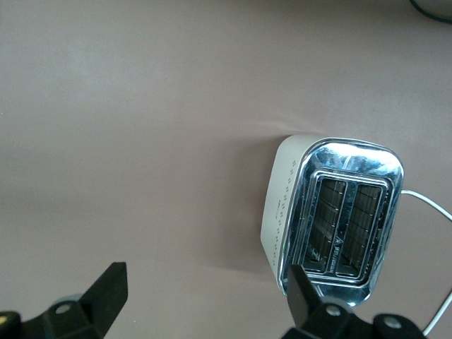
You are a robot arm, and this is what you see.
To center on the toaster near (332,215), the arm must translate right.
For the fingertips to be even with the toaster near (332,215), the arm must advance 22 centimetres.
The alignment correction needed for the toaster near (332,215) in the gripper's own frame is 16 centimetres to the right and 3 centimetres down.
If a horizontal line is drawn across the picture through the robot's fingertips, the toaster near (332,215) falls above it.
